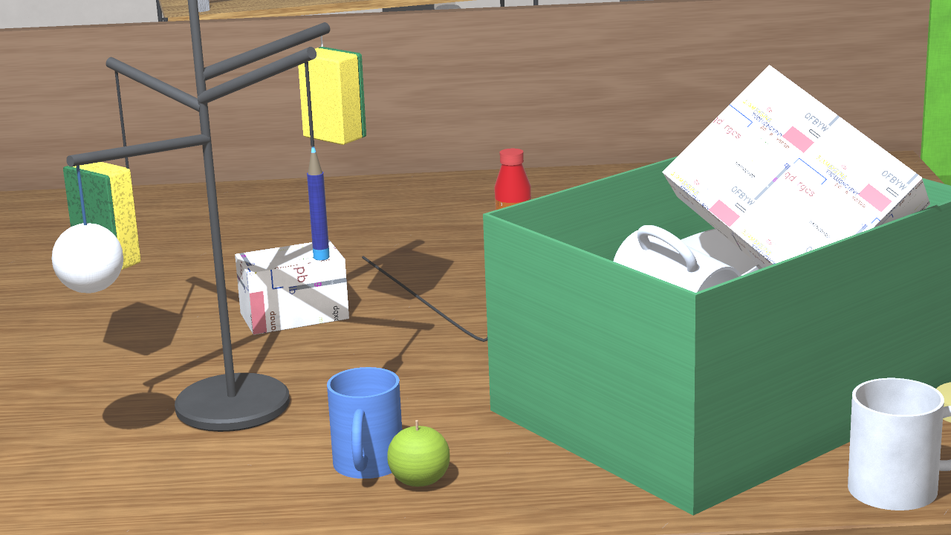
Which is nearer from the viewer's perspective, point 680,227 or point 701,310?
point 701,310

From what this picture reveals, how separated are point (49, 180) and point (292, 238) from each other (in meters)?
0.473

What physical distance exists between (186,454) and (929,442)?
730mm

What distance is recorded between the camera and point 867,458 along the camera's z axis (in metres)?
1.535

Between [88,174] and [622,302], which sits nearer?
[622,302]

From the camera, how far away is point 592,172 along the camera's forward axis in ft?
8.233

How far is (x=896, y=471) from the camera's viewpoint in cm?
152.4

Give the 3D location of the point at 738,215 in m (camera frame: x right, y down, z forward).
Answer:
(0.264, -0.053, 1.676)

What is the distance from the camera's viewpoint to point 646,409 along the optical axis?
1558mm

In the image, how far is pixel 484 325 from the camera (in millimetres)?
1978

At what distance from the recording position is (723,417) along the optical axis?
5.028 ft

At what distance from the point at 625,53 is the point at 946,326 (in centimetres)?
89.2

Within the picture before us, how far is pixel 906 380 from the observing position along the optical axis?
61.97 inches

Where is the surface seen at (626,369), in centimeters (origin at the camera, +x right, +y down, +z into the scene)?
(14.2, 9.6, 156.6)

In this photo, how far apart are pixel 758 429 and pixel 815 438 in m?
0.090

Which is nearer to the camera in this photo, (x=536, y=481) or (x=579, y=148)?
(x=536, y=481)

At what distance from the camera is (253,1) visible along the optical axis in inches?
122.16

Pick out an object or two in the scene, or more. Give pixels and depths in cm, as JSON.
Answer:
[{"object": "sponge", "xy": [105, 203], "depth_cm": 176.6}, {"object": "ball", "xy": [87, 258], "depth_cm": 156.0}]
